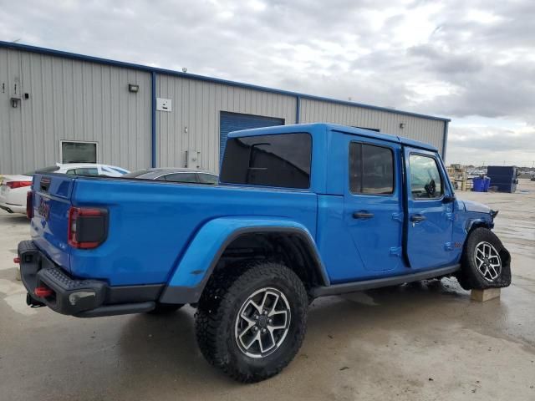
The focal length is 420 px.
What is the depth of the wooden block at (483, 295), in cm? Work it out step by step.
Edge pixels: (470, 296), (500, 293)
True size: about 37.4 cm
Size in pixels = sqrt((500 - 470)^2 + (296 - 293)^2) = 30 px
Depth = focal length * true size / size in pixels = 420 * 37.4 / 30 = 523.6 cm
